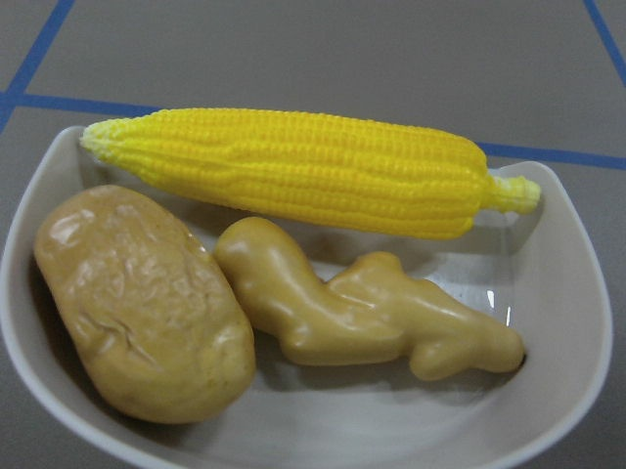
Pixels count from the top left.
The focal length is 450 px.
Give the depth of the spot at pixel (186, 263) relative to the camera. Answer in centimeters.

15 centimeters

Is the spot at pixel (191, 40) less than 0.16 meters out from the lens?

no

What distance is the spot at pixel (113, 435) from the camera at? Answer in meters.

0.14 meters

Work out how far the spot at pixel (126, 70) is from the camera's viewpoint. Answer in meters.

0.27 meters

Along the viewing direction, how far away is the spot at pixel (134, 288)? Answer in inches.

6 inches

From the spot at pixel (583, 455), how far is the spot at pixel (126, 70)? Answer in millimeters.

307 millimeters

